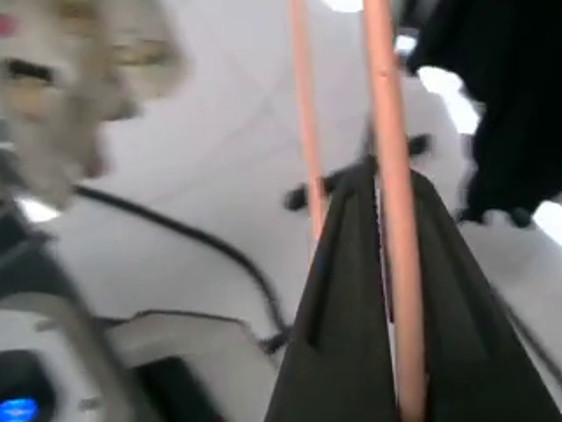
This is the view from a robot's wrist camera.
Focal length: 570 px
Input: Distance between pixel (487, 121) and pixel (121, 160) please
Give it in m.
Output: 0.89
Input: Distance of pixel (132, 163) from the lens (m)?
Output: 1.35
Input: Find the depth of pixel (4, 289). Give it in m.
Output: 0.41
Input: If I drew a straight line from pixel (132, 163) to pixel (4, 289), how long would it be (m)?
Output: 0.97
